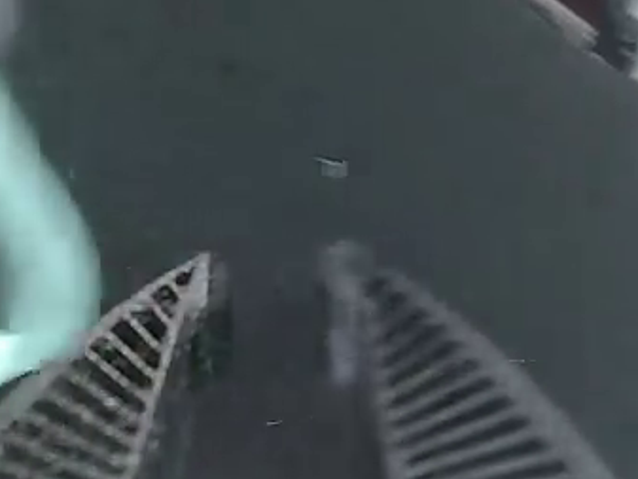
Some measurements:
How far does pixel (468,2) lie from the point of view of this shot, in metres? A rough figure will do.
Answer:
Around 0.40 m.
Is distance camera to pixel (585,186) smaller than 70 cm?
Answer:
yes
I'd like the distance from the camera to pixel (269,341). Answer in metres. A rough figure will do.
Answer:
That's 0.27 m.
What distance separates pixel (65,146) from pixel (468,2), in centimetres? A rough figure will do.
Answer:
About 21 cm apart.
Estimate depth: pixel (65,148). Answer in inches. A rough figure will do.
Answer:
It's about 11 in away.
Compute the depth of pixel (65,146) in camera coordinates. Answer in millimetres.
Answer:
Roughly 268 mm.
